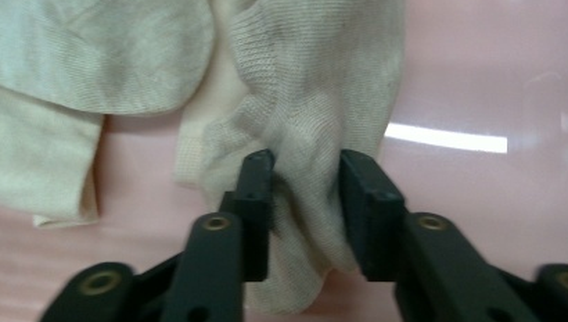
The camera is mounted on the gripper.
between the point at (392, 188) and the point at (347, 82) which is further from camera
The more distant is the point at (347, 82).
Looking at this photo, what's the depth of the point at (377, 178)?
Estimated at 0.081 m.
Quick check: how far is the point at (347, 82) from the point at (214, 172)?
0.052 m or so.
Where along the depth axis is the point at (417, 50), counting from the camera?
It's about 0.116 m away.
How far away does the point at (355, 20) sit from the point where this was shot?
0.089 m from the camera.
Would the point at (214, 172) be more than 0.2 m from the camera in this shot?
No.
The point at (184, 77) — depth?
Close to 0.109 m.
